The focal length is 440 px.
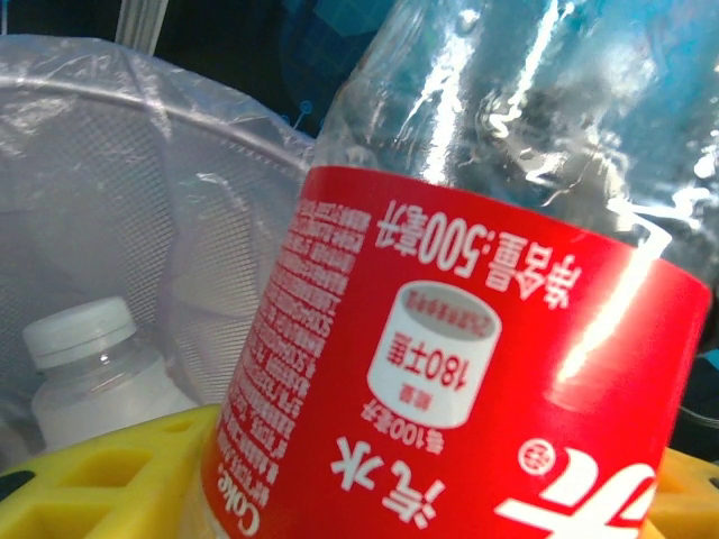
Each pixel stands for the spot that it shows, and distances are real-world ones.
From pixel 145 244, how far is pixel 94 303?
0.142 ft

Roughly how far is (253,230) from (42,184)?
3.59 inches

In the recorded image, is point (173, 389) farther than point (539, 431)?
Yes

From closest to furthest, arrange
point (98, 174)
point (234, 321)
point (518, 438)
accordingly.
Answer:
point (518, 438)
point (98, 174)
point (234, 321)

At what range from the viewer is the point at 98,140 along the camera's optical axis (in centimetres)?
17.6

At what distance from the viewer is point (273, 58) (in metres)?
0.586

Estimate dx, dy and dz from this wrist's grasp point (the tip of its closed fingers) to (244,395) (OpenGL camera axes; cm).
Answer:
(-1.7, 1.7, 3.5)

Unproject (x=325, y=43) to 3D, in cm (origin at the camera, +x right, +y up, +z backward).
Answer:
(-4.3, 28.4, -54.7)

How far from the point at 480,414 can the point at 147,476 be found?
4.9 cm

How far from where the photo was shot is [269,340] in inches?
2.25

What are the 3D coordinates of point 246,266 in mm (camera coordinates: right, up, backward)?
(-62, 1, -242)

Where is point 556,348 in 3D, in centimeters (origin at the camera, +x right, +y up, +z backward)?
(2.1, -0.8, -4.6)

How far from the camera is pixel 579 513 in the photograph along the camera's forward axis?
0.045 metres

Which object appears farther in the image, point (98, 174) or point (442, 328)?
point (98, 174)

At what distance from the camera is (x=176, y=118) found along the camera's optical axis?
184 millimetres

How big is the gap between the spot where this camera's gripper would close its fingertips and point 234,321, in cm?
19.2

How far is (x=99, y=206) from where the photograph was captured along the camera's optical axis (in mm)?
196

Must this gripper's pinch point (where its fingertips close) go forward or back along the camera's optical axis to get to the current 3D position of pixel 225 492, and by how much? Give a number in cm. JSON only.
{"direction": "back", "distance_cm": 3.8}

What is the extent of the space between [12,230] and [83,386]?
0.072 m

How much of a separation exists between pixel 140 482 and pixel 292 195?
0.169 meters

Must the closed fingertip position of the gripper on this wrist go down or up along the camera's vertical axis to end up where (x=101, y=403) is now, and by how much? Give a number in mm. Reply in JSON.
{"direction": "down", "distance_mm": 20}

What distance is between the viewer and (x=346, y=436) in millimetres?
48

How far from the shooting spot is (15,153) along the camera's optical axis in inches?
6.29

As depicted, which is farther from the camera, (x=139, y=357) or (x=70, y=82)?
(x=139, y=357)

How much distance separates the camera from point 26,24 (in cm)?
51.7

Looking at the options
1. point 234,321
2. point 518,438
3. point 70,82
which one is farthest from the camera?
point 234,321

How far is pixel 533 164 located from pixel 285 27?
1.966 feet
